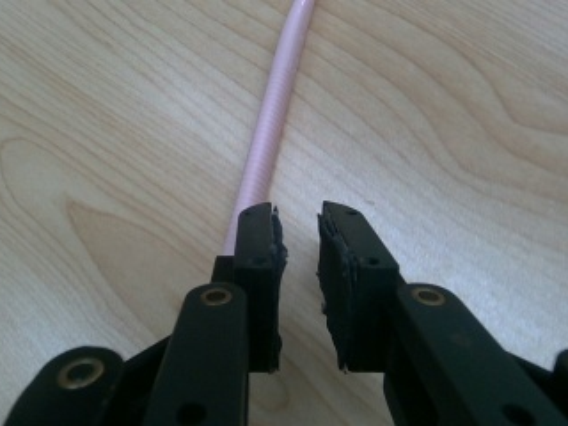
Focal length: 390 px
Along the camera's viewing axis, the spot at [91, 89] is 5.9 in out.
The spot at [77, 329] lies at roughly 5.0 in from the camera.
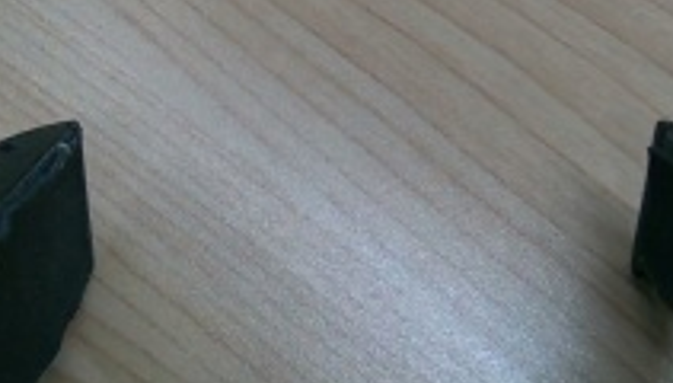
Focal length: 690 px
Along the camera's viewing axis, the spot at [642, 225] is 3.8 in out.
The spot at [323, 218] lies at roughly 4.2 in from the camera.
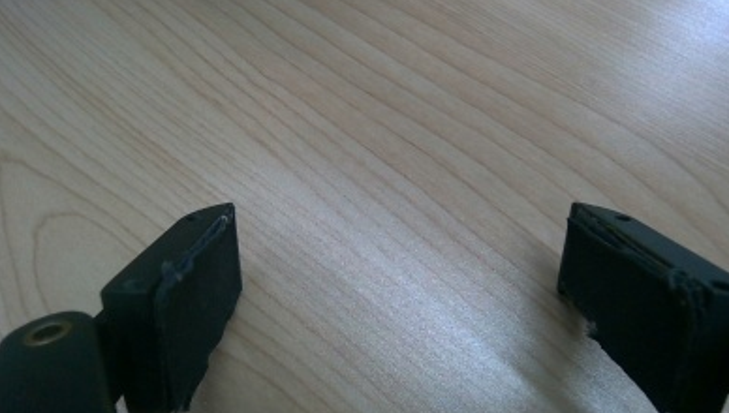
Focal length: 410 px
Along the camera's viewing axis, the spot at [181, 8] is 6.1 in out.
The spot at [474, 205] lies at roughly 4.4 in from the camera.
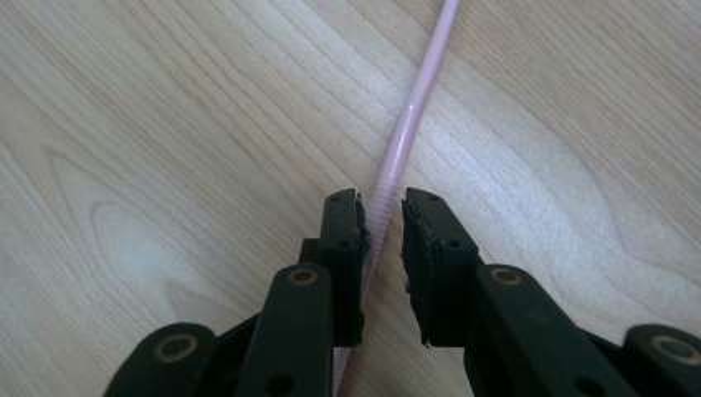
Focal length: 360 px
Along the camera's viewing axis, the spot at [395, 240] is 4.4 in out.
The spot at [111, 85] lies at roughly 5.5 in from the camera.
